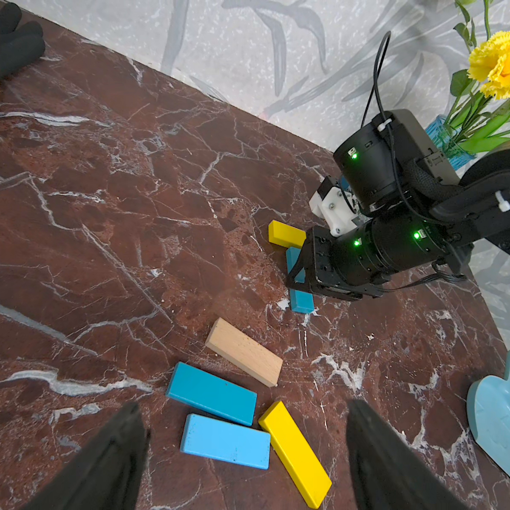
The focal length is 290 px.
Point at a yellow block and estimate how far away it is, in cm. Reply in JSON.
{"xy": [293, 449], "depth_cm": 29.5}
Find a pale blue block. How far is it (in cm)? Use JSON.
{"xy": [216, 440], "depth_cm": 26.6}
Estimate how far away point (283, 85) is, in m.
0.550
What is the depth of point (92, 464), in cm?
6.7
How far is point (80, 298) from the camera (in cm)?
28.1
